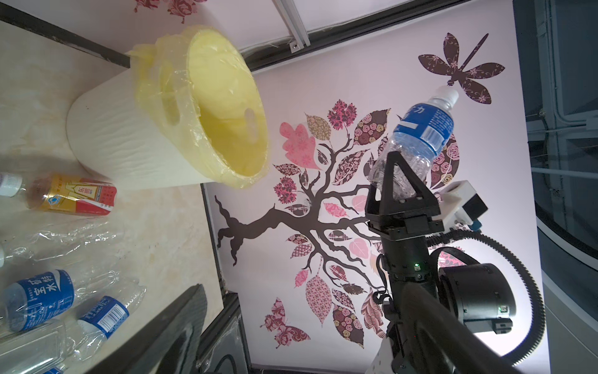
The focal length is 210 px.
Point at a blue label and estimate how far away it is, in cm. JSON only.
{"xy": [426, 122], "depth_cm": 27.2}
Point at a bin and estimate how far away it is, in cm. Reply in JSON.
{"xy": [169, 125], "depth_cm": 30.7}
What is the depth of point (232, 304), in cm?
75.3
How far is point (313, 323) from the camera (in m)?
0.720
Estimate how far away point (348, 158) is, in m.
0.640
